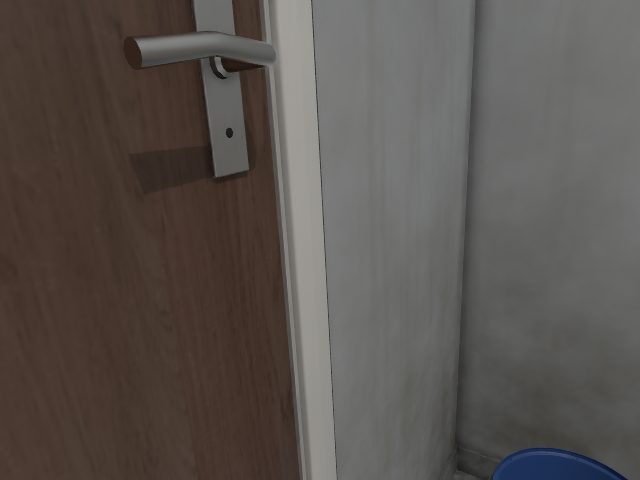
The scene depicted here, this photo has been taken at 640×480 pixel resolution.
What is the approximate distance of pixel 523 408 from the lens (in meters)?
1.07

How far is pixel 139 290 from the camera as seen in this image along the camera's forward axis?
319 millimetres

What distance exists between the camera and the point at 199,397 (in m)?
0.38

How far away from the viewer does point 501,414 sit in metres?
1.10

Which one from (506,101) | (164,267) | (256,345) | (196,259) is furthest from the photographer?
(506,101)

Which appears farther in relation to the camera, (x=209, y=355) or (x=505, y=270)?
(x=505, y=270)

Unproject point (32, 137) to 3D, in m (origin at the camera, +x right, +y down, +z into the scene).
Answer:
(-0.162, -0.058, 0.248)

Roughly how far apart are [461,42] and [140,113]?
0.72m

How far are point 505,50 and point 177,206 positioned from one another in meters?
0.80

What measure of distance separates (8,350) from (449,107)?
0.77 meters

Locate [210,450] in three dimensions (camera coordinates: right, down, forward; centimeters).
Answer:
(-10.0, 19.3, 40.3)

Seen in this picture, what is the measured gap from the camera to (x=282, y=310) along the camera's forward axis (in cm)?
47.3

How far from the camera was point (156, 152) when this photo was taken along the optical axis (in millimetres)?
318

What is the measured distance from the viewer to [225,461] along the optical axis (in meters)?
0.42

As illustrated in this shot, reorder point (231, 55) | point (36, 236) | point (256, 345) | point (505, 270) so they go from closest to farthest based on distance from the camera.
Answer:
point (36, 236) → point (231, 55) → point (256, 345) → point (505, 270)

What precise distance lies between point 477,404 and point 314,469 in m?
0.73

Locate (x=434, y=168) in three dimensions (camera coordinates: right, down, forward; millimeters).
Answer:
(205, -128, 789)

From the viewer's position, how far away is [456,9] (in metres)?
0.79

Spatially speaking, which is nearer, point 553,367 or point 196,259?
point 196,259

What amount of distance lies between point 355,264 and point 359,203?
79 millimetres

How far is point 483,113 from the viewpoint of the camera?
0.93 meters

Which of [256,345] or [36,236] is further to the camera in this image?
[256,345]

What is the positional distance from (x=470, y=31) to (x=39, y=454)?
0.94 metres
